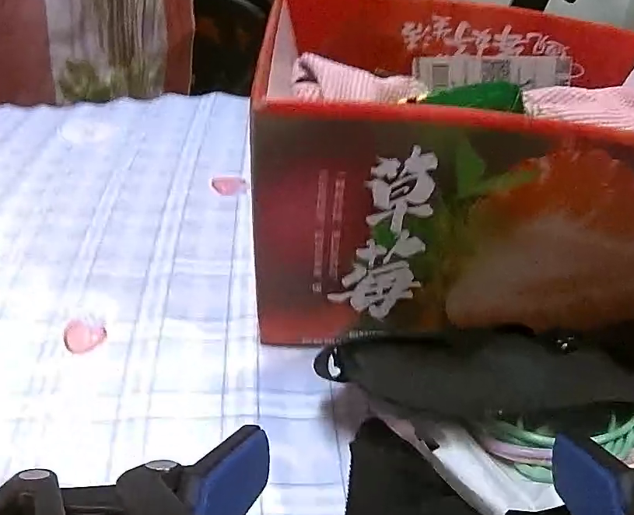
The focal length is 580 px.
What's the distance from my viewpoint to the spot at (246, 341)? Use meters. around 0.285 meters
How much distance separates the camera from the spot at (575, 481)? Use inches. around 4.3 inches
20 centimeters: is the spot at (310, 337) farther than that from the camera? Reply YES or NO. YES
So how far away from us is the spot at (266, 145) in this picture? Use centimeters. around 21.7 centimeters
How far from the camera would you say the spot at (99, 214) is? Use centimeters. around 37.1 centimeters
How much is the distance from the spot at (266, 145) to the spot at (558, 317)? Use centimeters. around 16.8 centimeters
